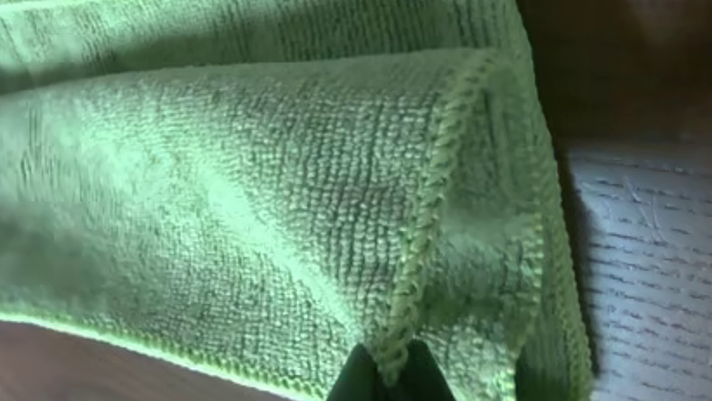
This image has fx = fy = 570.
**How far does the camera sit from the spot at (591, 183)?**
10.8 cm

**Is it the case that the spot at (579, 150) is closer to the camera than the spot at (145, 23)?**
Yes

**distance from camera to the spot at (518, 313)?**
11.6 cm

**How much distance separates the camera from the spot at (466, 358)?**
12.0 cm

